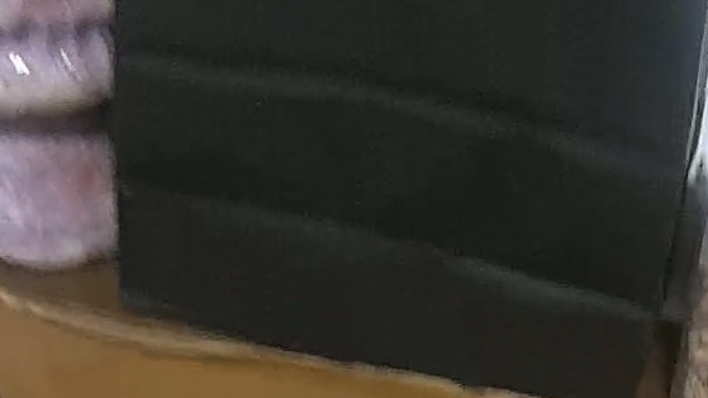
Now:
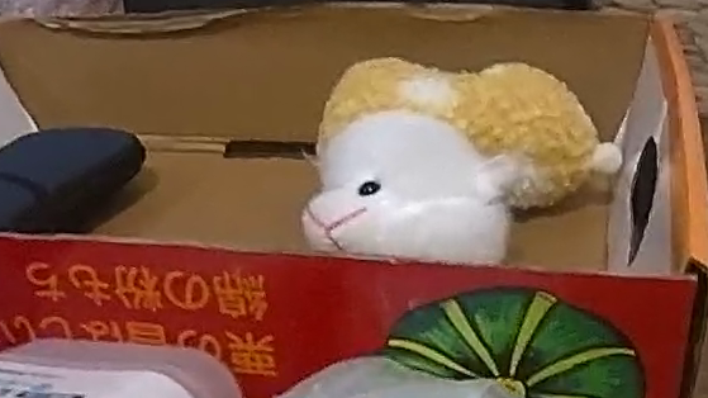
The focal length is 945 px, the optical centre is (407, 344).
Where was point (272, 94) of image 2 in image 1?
out of view
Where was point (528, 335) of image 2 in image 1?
out of view
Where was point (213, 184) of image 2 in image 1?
out of view
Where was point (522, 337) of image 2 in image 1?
out of view
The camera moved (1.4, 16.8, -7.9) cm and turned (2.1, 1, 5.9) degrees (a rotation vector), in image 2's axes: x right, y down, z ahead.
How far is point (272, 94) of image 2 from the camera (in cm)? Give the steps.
In image 1: out of view, so can't triangulate
Depth: about 41.8 cm
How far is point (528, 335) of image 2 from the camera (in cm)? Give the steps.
In image 1: out of view, so can't triangulate
Depth: about 18.7 cm
